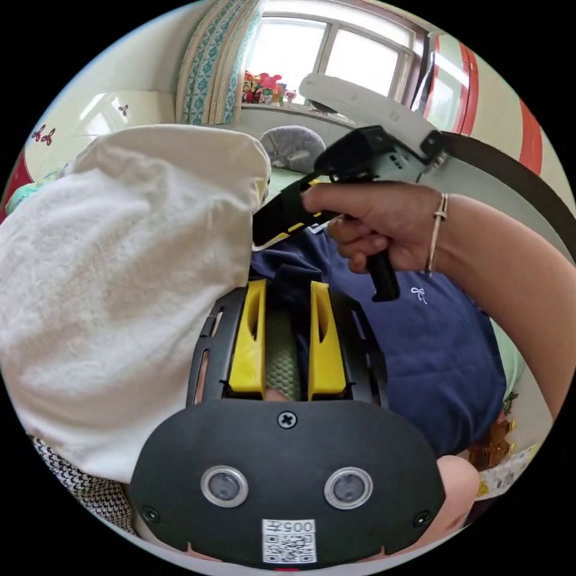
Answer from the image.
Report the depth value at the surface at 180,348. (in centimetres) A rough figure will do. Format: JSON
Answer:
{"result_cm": 11}
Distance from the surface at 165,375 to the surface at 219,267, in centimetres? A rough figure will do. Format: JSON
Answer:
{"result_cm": 10}
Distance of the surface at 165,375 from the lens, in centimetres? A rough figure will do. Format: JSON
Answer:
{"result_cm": 10}
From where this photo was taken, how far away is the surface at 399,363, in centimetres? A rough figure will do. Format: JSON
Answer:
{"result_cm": 23}
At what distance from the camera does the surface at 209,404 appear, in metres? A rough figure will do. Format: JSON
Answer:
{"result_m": 0.05}
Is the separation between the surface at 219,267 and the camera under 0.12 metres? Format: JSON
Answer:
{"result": false}
